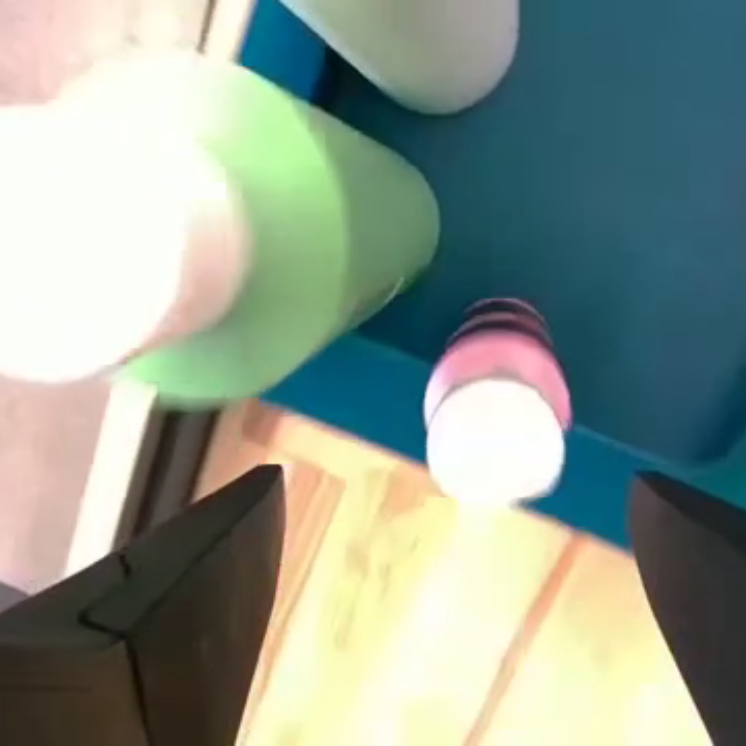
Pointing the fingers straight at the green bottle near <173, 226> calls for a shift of 1.3 inches to the left and 1.8 inches up.
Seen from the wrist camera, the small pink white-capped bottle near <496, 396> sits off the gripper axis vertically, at 0.3 inches up.
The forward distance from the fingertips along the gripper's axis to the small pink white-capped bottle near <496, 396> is 0.9 inches.
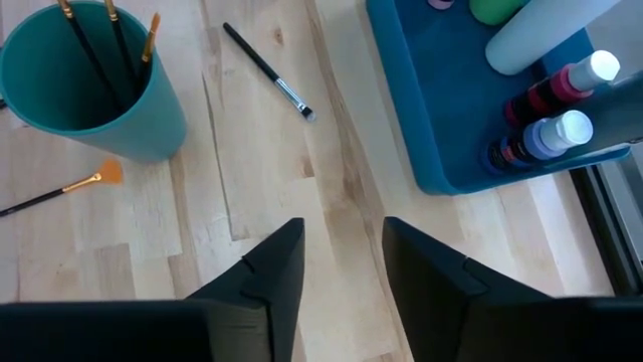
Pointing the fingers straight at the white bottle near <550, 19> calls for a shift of 7.6 inches to the right and 3.4 inches up.
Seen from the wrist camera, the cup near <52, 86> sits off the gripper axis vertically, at 1.4 inches up.
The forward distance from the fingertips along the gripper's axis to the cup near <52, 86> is 5.1 inches.
